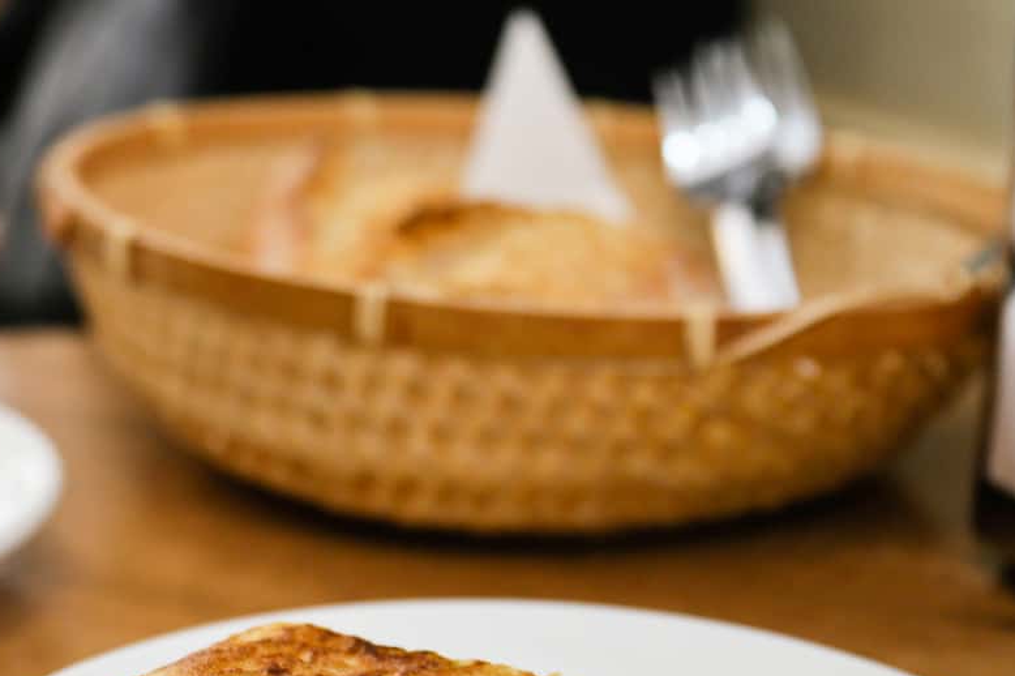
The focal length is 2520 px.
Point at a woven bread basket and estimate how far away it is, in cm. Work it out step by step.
Position in the image: (517, 368)
Edges: (78, 290), (963, 368)
Size in the image = sqrt((963 - 78)^2 + (368 - 290)^2) = 888 px
True size: about 20.6 cm
Distance from the camera = focal length * true size / size in the image = 2520 * 20.6 / 888 = 58.5 cm
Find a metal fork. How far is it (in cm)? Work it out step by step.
Position in the image: (741, 154)
Edges: (732, 41), (757, 311)
Size in the image = sqrt((757 - 732)^2 + (311 - 41)^2) = 271 px
True size: about 8.1 cm
Distance from the camera = focal length * true size / size in the image = 2520 * 8.1 / 271 = 75.3 cm
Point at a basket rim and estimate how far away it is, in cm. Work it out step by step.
Position in the image: (497, 319)
Edges: (43, 201), (998, 287)
Size in the image = sqrt((998 - 43)^2 + (287 - 201)^2) = 959 px
True size: about 22.2 cm
Distance from the camera = focal length * true size / size in the image = 2520 * 22.2 / 959 = 58.3 cm
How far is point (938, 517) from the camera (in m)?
0.624
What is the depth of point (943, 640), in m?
0.550
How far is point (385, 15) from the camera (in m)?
1.104
